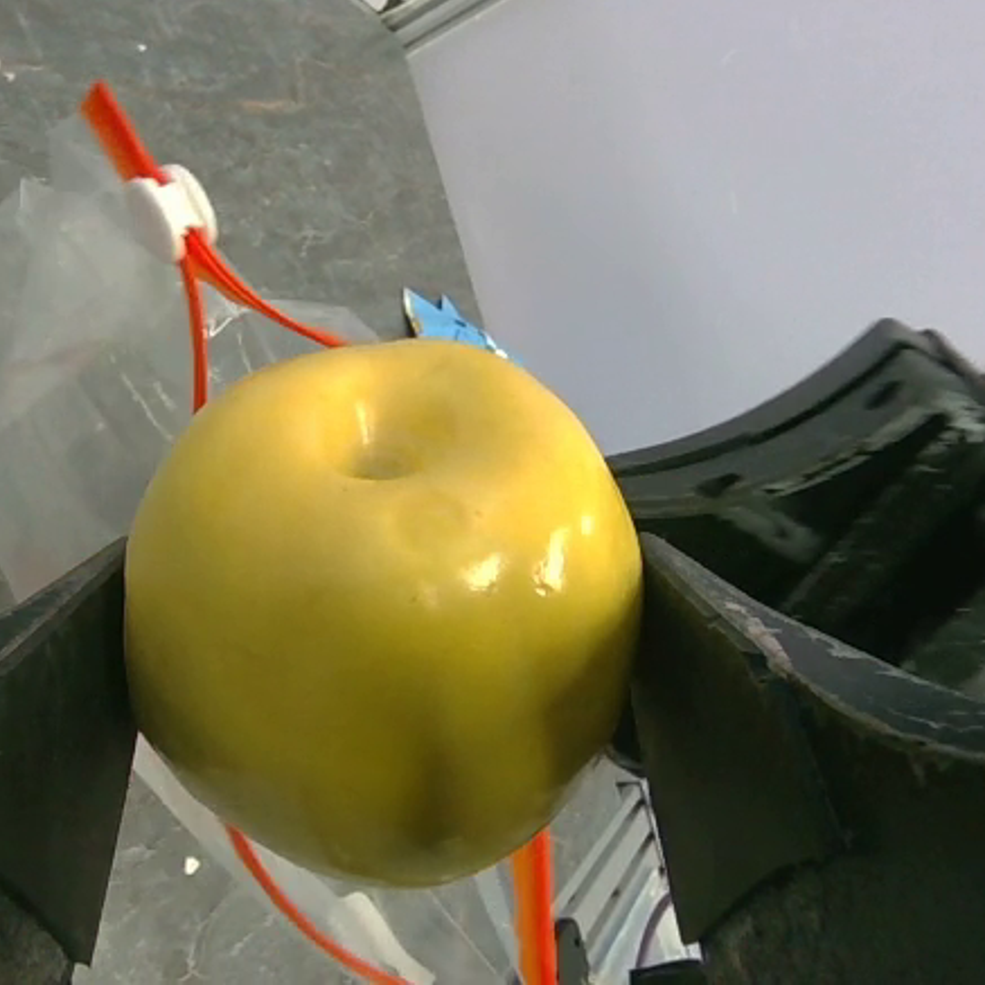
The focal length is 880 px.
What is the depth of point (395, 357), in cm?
12.2
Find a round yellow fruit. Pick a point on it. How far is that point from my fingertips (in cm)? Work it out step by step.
Where the fingertips would meet: pixel (387, 556), depth ≈ 14.9 cm
Round yellow fruit: pixel (384, 569), depth ≈ 9.5 cm
Ahead = object depth - fingertip depth = 9.5 - 14.9 = -5.4 cm
Right of the fingertips ≈ 0.0 cm
Down from the fingertips ≈ -0.6 cm
Total distance = sqrt(ahead^2 + right^2 + down^2) = sqrt((-5.4)^2 + 0.0^2 + (-0.6)^2) = 5.4 cm
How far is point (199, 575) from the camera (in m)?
0.10
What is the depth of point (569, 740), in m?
0.10
